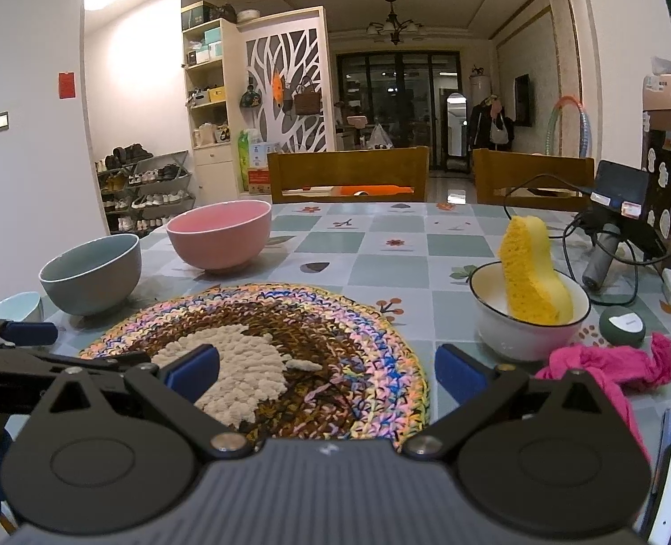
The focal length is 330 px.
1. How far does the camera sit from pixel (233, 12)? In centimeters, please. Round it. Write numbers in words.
Two hundred twelve centimetres.
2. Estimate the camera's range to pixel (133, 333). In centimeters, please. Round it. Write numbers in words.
Thirty-two centimetres.
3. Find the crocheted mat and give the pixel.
(286, 329)
